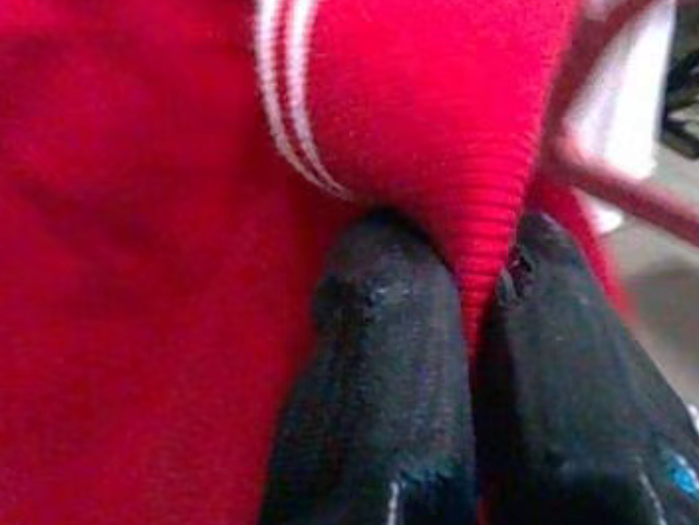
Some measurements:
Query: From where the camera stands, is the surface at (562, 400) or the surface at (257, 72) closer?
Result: surface at (562, 400)
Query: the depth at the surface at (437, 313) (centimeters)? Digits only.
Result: 6.7
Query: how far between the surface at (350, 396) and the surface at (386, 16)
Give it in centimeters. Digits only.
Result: 4.3
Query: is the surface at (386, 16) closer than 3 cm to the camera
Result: no
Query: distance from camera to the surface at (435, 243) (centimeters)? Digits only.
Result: 7.4
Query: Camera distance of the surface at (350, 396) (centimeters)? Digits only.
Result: 6.2
